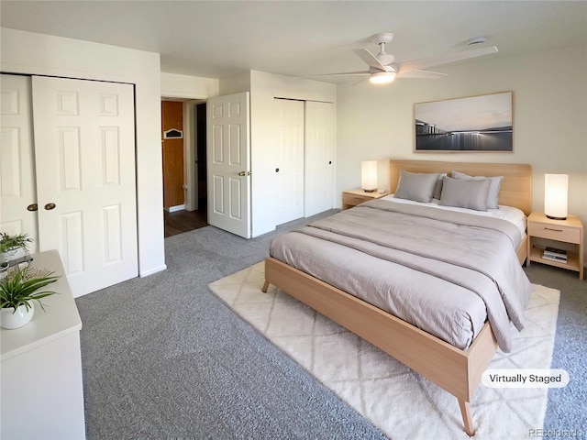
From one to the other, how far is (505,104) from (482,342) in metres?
3.26

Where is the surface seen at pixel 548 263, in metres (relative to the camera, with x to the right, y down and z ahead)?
(2.72, 0.46, 3.57)

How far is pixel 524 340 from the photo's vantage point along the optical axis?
7.77ft

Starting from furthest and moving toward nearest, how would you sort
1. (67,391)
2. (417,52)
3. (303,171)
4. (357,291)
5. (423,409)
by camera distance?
1. (303,171)
2. (417,52)
3. (357,291)
4. (423,409)
5. (67,391)

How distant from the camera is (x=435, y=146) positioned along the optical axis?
15.0ft

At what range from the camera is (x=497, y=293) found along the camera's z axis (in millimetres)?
2025

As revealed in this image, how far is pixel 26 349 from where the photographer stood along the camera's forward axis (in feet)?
4.32

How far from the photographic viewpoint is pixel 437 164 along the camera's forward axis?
4516 mm

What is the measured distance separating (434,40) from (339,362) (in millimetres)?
2884

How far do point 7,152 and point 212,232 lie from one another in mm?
2743

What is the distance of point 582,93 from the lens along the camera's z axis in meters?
3.43

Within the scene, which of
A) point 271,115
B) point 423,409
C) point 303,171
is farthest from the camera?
point 303,171

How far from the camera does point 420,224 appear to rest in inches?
127

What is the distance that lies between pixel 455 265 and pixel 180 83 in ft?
13.3

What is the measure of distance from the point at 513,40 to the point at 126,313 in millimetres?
4269

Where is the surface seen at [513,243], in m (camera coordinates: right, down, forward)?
(1.90, 0.20, 2.90)

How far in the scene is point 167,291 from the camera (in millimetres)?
3217

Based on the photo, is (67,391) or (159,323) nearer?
(67,391)

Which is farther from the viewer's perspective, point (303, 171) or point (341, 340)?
point (303, 171)

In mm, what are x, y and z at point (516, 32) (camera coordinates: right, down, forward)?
(1938, -1628, 2916)

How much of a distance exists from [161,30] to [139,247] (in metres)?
2.04

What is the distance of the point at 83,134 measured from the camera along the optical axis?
2953mm

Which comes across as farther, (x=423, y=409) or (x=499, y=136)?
(x=499, y=136)
